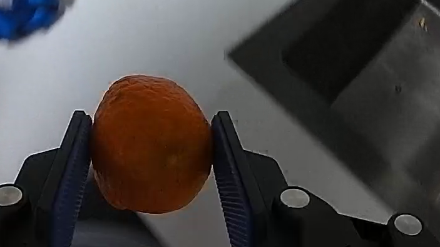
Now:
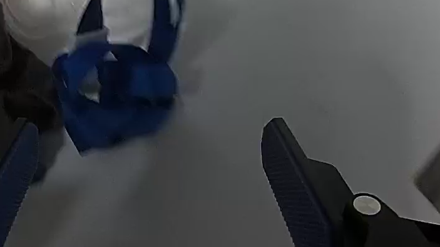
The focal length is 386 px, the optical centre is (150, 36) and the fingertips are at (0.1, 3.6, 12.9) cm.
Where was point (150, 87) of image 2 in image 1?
out of view
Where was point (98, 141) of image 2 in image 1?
[8, 33]
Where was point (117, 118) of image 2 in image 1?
[20, 17]
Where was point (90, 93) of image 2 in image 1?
[6, 6]
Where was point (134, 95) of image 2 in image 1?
[32, 3]
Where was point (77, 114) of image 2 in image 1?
out of view
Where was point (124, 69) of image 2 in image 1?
out of view
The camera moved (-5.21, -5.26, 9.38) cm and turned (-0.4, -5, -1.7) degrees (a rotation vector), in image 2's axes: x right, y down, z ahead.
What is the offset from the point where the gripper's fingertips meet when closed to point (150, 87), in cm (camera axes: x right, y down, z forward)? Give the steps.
Same point in image 1: out of view, so can't triangulate
Depth ≈ 16.7 cm
Right of the camera = (x - centre x) · depth / focal length = (150 - 150) · 16.7 / 386 = 0.0 cm
Down from the camera = (y - centre y) · depth / focal length = (87 - 36) · 16.7 / 386 = 2.2 cm
From the fingertips = (right, down, depth) - fingertips = (0.0, 2.2, 16.7) - (0.1, 3.6, 12.9) = (-0.1, -1.4, 3.8) cm
If I closed now, would that point be between the fingertips? no
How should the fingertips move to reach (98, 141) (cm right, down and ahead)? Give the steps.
Same point in image 1: (8, 33)
Lens distortion: small
With the camera's turn undone = (8, 33) rotated by (0.4, 5, 1.7) degrees = (45, 27)
Parallax in y = 27 - 141 = -114 px
Pixels from centre = 27 - 36 = -9 px
Depth = (focal length · move down - pixels from centre · move ahead) / parallax = (386 · (-5.26) - (-9) · 9.38) / (-114) = (-2030.36 - (-84.42)) / (-114) = -1945.94 / (-114) = 17.1 cm
Right of the camera ≈ -2.4 cm
Down from the camera ≈ 4.8 cm
From the fingertips = (right, down, depth) - fingertips = (-2.4, 4.8, 17.1) - (0.1, 3.6, 12.9) = (-2.5, 1.2, 4.2) cm
If I closed now, would that point be between the fingertips? no
